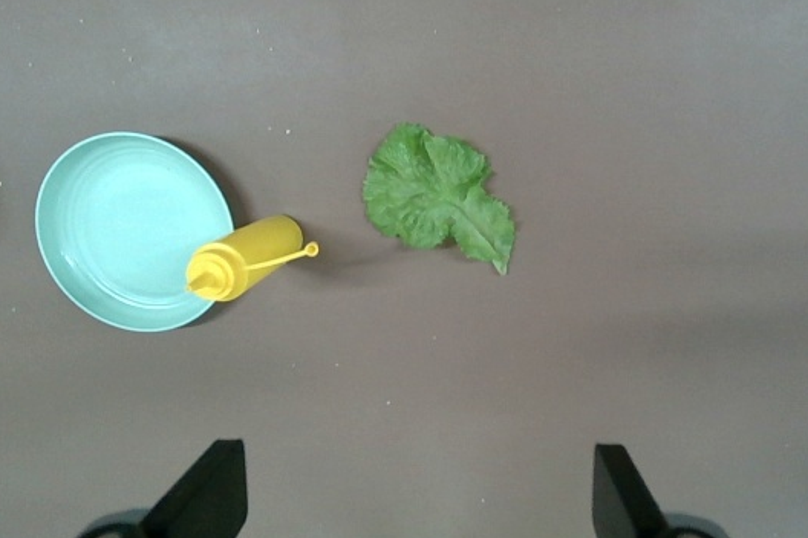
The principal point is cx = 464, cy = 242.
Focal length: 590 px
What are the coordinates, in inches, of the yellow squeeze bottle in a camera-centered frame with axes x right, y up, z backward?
(-7.0, -0.7, -17.4)

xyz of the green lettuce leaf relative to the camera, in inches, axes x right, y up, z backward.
(-1.5, 1.8, -22.2)

